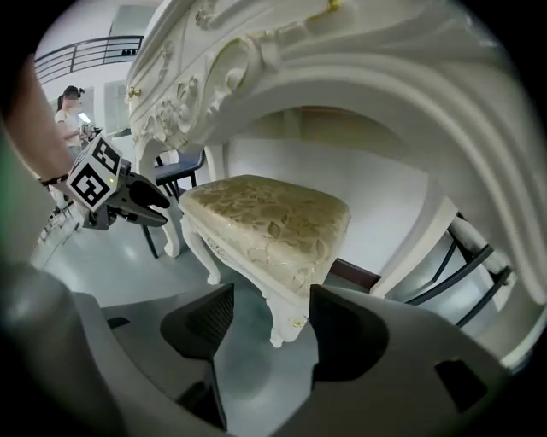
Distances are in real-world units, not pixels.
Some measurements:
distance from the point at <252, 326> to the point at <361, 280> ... 53.6 cm
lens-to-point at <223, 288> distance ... 7.7 cm
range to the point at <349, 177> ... 41.0 cm
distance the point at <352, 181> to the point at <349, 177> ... 2.0 cm
